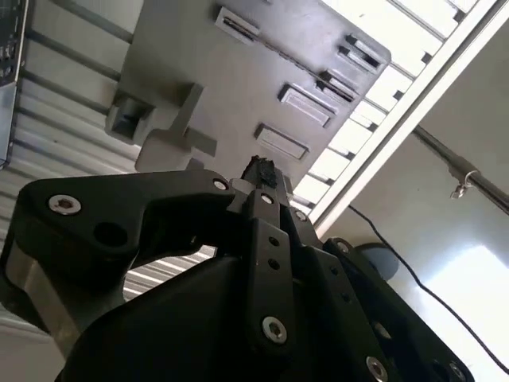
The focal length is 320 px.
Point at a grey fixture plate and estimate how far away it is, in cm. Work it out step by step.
Location: (184, 47)
Edge pixels: (121, 75), (361, 97)
Size in pixels = sqrt((361 - 121)^2 + (97 - 75)^2) = 241 px
Physical size: about 23.5 cm
Distance from the camera = focal length * physical size / size in pixels = 320 * 23.5 / 241 = 31.2 cm
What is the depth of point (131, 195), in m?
0.08
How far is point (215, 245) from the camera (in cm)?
11.1
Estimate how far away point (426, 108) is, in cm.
32.8
